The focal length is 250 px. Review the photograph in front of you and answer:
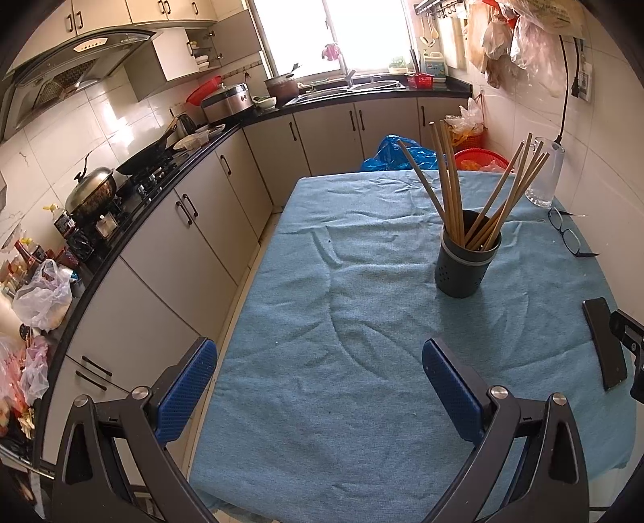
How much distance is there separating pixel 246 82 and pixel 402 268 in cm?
199.1

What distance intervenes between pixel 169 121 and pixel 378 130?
1.44 m

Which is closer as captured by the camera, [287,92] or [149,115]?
[149,115]

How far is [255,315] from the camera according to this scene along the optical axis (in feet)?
1.21

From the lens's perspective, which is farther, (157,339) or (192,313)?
(192,313)

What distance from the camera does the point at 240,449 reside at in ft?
0.77

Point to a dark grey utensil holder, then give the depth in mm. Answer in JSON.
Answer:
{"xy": [467, 261], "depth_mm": 258}

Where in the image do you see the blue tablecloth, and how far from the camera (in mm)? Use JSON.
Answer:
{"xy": [362, 322], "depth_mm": 327}

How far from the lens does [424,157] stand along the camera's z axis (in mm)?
694

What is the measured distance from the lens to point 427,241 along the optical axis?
39.8cm

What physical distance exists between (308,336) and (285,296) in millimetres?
81

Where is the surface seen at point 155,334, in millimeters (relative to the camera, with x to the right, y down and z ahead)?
(-628, 254, 766)

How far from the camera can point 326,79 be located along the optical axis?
4.993ft

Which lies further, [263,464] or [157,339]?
[157,339]

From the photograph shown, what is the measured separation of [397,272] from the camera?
36.9 centimetres

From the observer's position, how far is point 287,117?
4.199 ft

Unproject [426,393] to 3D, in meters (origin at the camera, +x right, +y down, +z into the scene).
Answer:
(0.123, 0.146, 0.243)

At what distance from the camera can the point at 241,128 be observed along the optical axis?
53.03 inches

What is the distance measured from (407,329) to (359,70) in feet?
6.35
